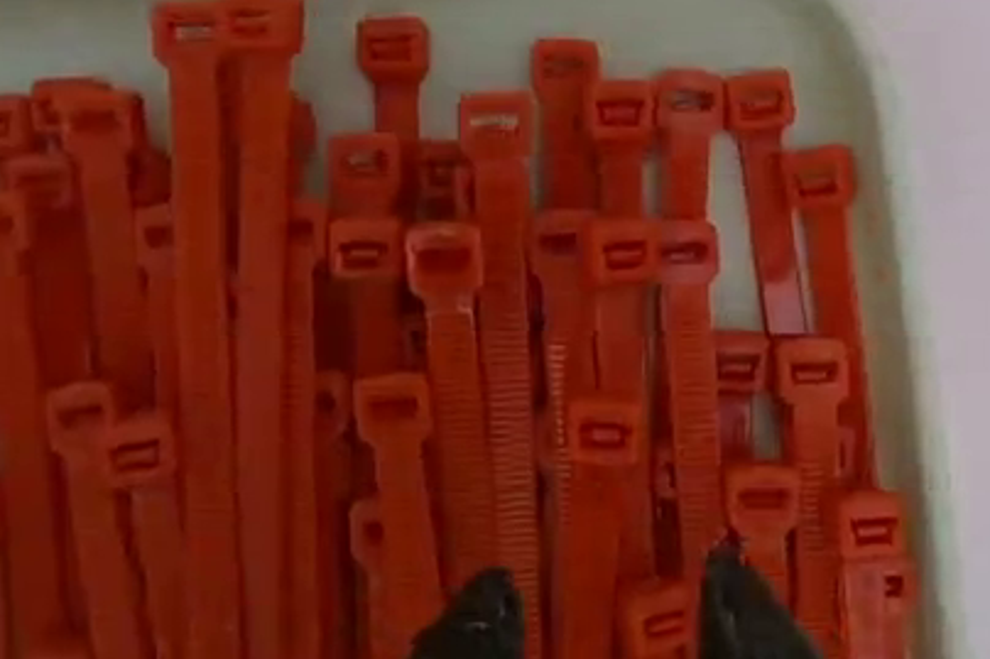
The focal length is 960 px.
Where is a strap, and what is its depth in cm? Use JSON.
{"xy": [760, 99], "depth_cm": 13.2}
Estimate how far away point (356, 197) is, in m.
0.126
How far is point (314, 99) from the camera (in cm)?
13.2
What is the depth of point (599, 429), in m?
0.125
